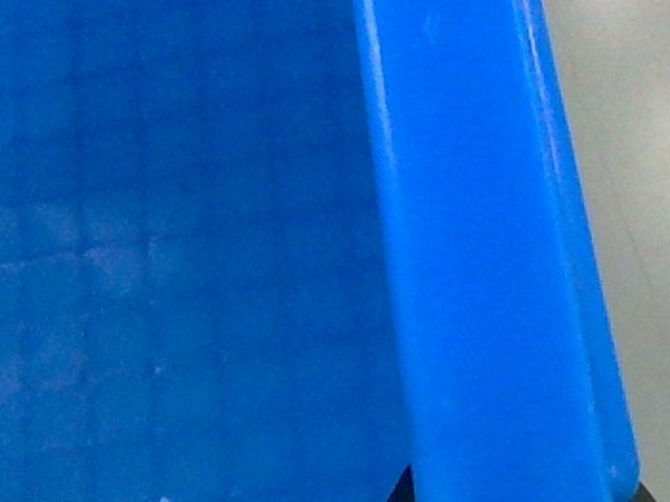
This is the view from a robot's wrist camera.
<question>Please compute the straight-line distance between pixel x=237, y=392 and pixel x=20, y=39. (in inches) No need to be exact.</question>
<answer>6</answer>
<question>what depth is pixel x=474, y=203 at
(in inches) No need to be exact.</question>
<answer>3</answer>
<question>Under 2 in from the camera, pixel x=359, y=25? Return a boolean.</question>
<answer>False</answer>
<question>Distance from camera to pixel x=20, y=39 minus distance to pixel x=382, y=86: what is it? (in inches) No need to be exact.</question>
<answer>8</answer>
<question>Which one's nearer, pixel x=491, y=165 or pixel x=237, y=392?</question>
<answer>pixel x=491, y=165</answer>
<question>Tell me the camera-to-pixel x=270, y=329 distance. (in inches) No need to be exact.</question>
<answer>9</answer>
